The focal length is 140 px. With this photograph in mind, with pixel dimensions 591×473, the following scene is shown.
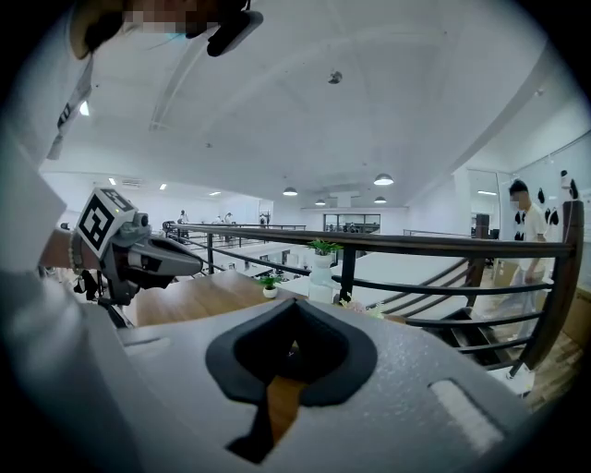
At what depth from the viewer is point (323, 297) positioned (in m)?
0.41

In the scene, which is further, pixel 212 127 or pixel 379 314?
pixel 212 127

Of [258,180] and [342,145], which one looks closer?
[342,145]

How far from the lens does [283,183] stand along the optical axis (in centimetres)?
508.1

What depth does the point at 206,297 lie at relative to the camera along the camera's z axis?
0.51 meters

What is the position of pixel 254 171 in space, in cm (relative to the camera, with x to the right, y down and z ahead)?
(-133.7, -194.6, 409.1)

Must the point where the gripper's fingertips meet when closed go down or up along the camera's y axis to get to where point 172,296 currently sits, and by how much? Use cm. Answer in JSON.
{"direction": "down", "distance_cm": 22.3}

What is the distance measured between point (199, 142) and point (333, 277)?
3899mm

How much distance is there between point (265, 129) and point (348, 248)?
345.4cm

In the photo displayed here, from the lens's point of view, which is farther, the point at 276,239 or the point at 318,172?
the point at 318,172

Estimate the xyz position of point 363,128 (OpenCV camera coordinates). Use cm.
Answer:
(148.6, -233.4, 252.5)

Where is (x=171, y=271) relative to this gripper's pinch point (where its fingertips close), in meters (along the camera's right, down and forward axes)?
(-0.156, -0.004, 0.035)

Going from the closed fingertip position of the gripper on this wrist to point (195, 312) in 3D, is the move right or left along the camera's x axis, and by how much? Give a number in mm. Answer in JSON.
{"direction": "left", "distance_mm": 355}

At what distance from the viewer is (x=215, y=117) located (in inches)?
86.42

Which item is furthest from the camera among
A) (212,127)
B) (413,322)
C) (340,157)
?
(340,157)

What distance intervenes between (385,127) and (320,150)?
171.8 centimetres

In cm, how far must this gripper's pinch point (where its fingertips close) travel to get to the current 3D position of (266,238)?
77.1

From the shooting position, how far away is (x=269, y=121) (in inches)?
101.26

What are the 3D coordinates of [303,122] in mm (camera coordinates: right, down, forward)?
(142, -2453, 2620)

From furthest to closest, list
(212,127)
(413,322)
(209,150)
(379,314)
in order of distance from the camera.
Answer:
(209,150) > (212,127) > (413,322) > (379,314)

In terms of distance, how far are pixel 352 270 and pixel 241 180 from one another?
14.920ft

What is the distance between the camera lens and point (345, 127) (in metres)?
2.62

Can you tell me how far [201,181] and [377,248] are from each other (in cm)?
464.0

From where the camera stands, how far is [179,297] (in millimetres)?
468

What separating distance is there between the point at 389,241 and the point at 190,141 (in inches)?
159.05

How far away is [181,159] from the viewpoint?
2.66 m

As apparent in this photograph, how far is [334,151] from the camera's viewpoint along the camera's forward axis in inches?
134.92
